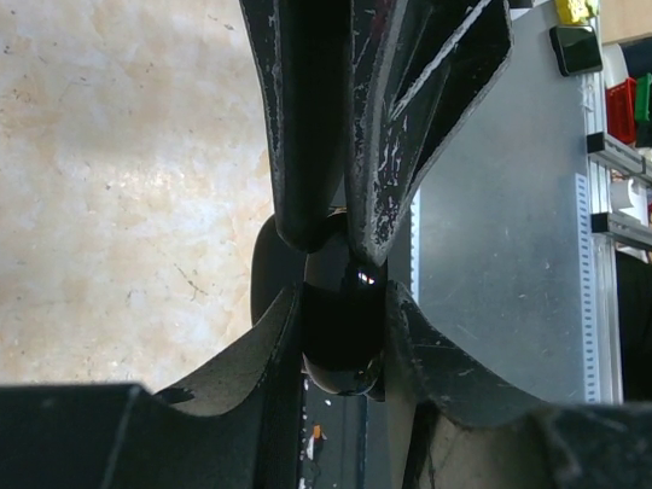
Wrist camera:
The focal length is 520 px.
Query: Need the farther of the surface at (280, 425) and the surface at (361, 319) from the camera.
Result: surface at (361, 319)
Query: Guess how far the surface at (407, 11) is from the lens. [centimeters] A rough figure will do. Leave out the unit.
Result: 12
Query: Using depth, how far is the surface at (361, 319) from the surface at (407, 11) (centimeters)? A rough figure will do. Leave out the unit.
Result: 8
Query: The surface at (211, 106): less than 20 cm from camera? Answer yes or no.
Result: no
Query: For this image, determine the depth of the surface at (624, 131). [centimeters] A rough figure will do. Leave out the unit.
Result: 260
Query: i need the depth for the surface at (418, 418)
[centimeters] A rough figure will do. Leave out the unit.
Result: 7
